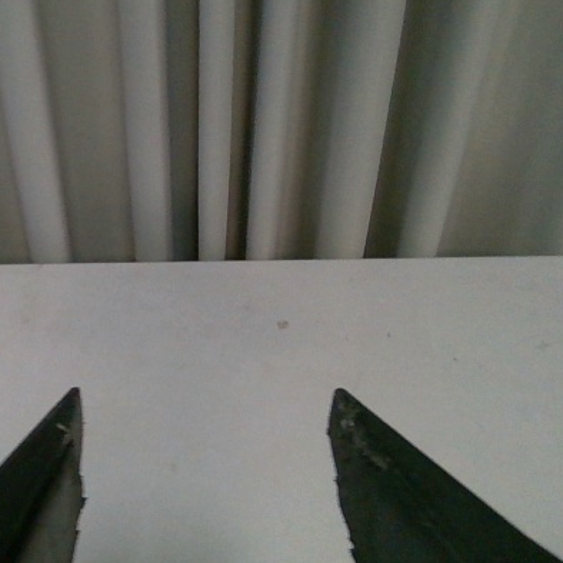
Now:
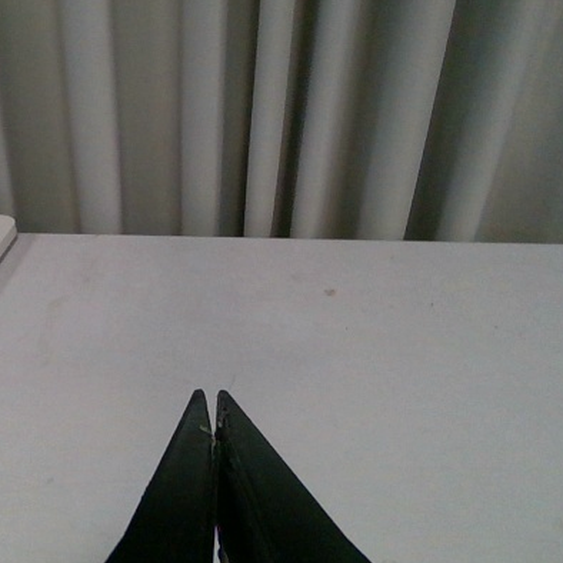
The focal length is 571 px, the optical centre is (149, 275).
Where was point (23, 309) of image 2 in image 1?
out of view
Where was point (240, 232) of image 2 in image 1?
[195, 251]
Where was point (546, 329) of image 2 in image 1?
[508, 358]
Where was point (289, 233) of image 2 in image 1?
[246, 251]
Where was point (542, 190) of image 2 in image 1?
[506, 198]
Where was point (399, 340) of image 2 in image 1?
[353, 380]
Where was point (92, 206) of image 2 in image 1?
[37, 230]
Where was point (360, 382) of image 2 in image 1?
[309, 433]
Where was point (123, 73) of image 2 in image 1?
[58, 92]
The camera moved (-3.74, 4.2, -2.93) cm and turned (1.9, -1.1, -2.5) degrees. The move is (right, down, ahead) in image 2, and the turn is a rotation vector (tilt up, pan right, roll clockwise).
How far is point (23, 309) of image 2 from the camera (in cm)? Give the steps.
Same point in image 1: out of view, so can't triangulate
Depth by eye ≈ 44.4 cm
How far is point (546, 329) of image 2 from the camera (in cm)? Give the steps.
Same point in image 1: (508, 358)
Lens distortion: too large to triangulate
Depth by eye ≈ 41.1 cm
